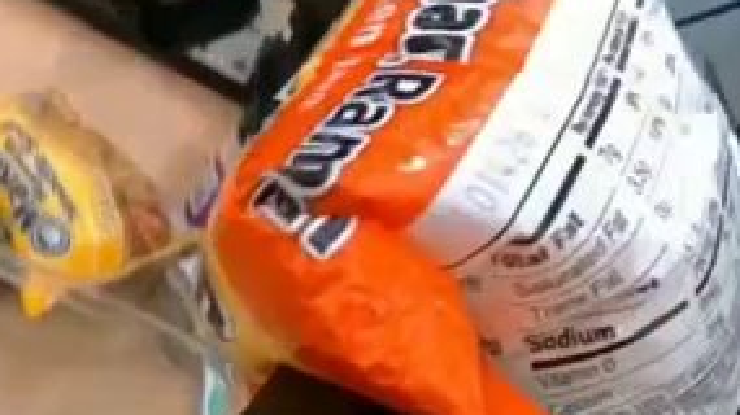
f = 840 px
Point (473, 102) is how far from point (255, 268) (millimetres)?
28 millimetres
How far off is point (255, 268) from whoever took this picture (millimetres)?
80 millimetres
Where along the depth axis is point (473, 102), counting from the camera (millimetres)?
87 millimetres
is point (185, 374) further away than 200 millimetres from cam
yes
